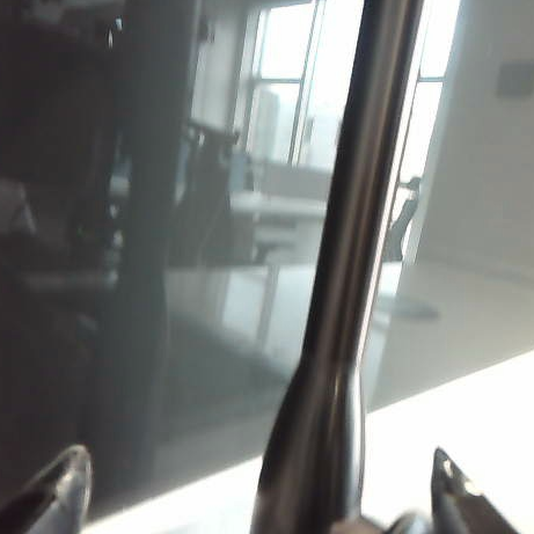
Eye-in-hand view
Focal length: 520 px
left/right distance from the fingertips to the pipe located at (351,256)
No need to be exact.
right 1 in
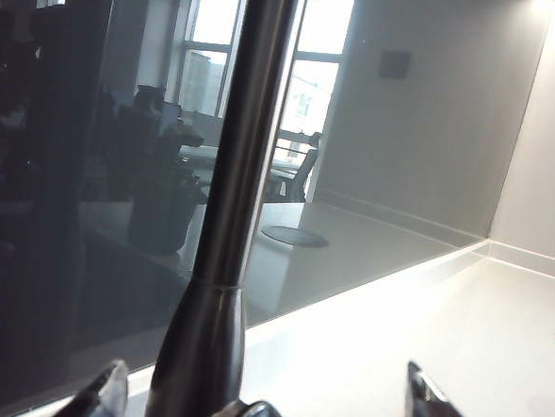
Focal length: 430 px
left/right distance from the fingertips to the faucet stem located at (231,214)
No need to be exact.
left 1 in
